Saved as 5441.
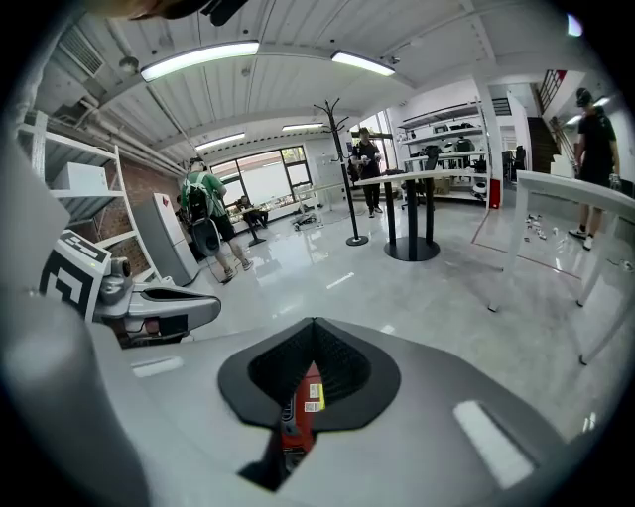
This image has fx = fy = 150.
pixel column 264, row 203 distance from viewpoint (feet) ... 16.1
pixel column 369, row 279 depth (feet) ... 3.8
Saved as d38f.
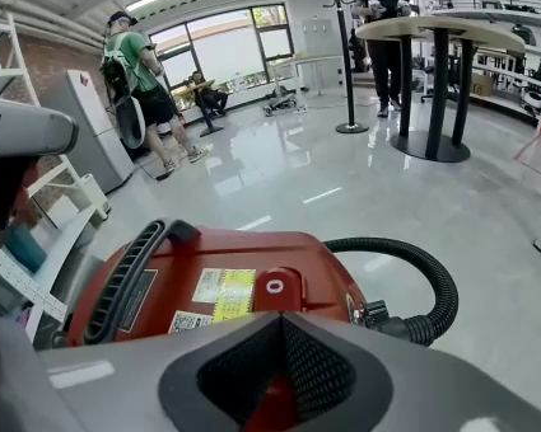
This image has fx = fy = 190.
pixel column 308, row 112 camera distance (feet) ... 7.8
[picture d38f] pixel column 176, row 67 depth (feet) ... 12.8
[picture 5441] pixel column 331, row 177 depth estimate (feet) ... 17.2
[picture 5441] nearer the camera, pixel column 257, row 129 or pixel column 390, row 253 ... pixel column 390, row 253
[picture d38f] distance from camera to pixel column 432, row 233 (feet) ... 1.8
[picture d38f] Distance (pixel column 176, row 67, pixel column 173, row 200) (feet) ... 15.5
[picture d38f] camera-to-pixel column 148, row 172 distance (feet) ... 7.1
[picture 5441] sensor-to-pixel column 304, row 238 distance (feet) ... 8.2
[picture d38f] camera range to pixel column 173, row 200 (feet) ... 4.3
